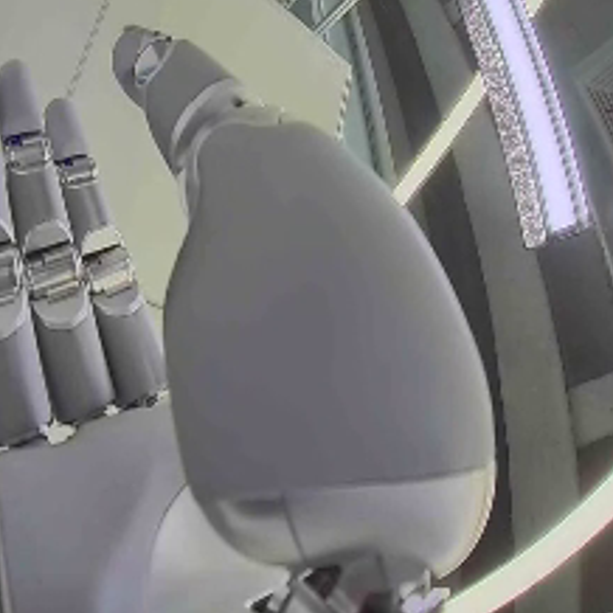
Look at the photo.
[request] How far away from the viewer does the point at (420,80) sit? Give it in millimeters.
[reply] Somewhere near 2289 millimeters.
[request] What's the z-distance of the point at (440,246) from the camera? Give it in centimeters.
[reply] The camera is 210.2 centimeters from the point at (440,246).
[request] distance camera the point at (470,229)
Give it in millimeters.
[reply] Roughly 2097 millimeters from the viewpoint.
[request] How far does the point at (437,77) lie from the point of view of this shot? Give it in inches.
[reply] It's 89.6 inches away.
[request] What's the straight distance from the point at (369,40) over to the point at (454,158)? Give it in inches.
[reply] My estimate is 35.5 inches.
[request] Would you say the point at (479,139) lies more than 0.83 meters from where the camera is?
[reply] yes
